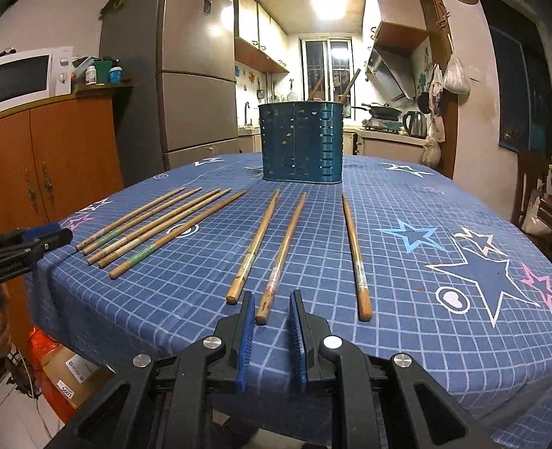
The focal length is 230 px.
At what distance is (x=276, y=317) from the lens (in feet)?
0.401

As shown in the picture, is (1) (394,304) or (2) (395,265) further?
(2) (395,265)

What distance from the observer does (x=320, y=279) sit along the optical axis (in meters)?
0.153

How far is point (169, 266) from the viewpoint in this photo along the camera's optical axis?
0.173m

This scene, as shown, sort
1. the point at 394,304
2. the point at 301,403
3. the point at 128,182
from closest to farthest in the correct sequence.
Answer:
the point at 301,403 < the point at 394,304 < the point at 128,182

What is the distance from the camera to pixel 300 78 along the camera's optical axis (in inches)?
117.87

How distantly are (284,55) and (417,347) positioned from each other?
11.415ft

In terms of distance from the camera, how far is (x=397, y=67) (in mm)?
1554

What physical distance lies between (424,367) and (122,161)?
128.1 cm

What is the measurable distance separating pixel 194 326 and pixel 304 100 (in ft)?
11.911

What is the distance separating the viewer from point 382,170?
1.653ft

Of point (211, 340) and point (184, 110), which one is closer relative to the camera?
point (211, 340)

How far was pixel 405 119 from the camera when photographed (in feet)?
4.575

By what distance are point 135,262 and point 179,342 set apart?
105mm

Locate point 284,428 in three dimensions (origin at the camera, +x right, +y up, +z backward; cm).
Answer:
(0.6, -11.3, -9.3)

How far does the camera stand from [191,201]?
0.310m

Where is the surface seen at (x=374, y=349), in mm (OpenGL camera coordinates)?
(49, -61, -96)

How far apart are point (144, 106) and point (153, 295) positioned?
0.983 m

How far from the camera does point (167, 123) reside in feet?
2.617

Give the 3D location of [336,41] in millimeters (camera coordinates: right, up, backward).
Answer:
(915, 2745, -2615)

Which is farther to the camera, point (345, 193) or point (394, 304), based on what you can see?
point (345, 193)

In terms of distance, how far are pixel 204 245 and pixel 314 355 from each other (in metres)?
0.154

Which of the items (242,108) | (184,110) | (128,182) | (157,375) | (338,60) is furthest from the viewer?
(338,60)
